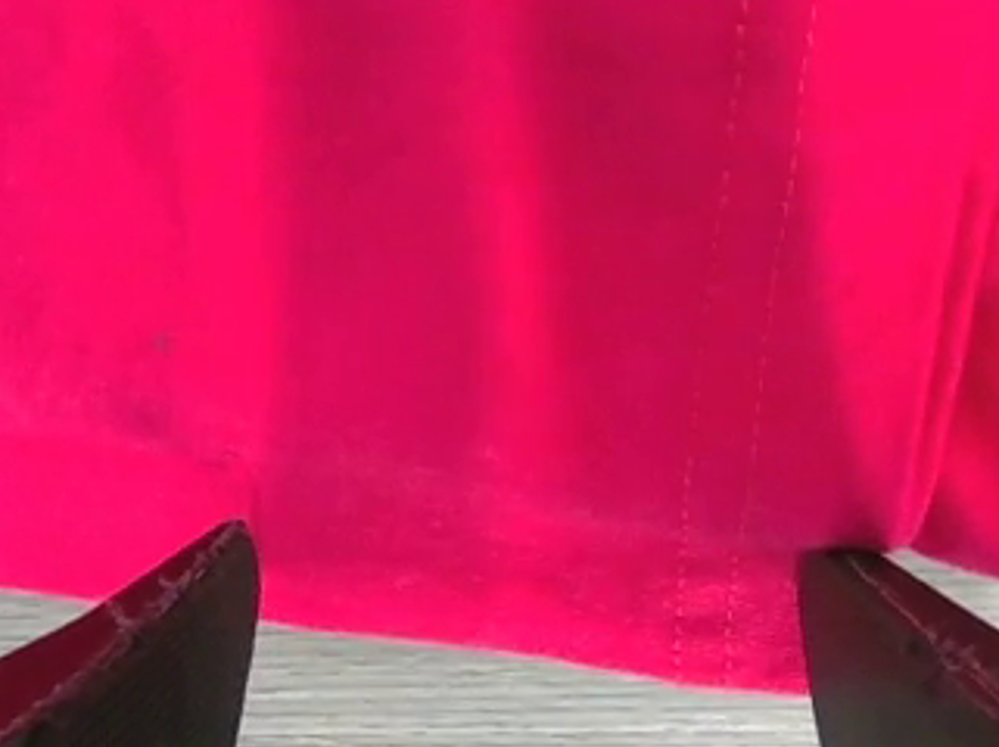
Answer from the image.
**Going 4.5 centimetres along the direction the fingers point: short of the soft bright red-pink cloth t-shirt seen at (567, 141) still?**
No.

